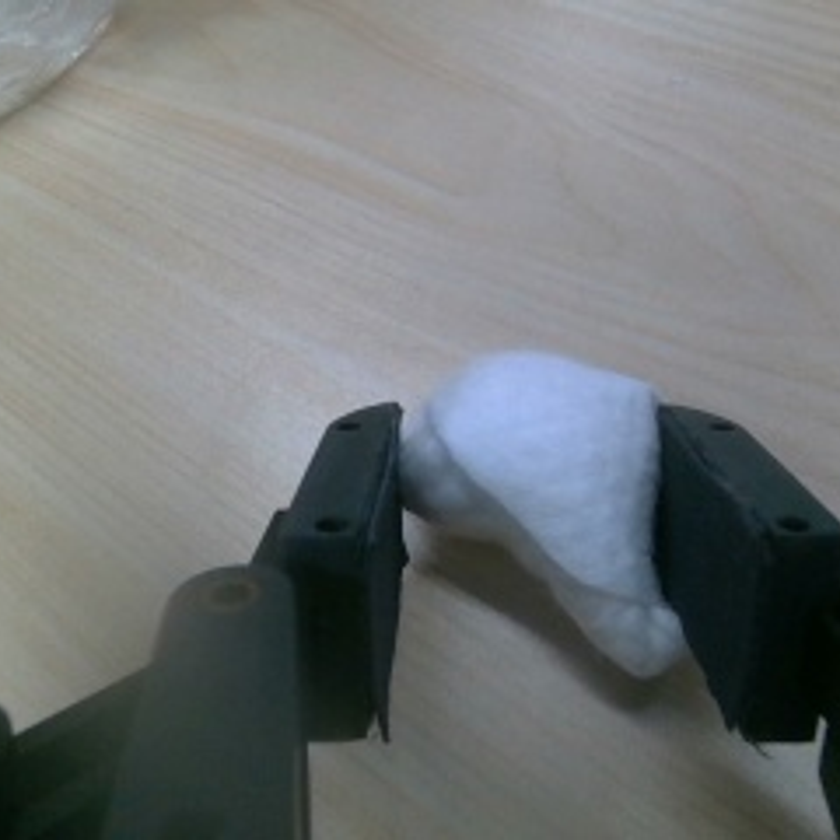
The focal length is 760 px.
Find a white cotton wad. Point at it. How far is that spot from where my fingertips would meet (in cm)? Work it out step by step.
Where the fingertips would meet: pixel (520, 478), depth ≈ 11.2 cm
White cotton wad: pixel (530, 439), depth ≈ 8.4 cm
Forward = object depth - fingertip depth = 8.4 - 11.2 = -2.8 cm
Right of the fingertips ≈ -0.1 cm
Down from the fingertips ≈ -0.6 cm
Distance = sqrt(forward^2 + right^2 + down^2) = sqrt((-2.8)^2 + (-0.1)^2 + (-0.6)^2) = 2.9 cm
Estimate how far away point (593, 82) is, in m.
0.161
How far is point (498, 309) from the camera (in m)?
0.136
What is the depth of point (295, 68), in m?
0.177
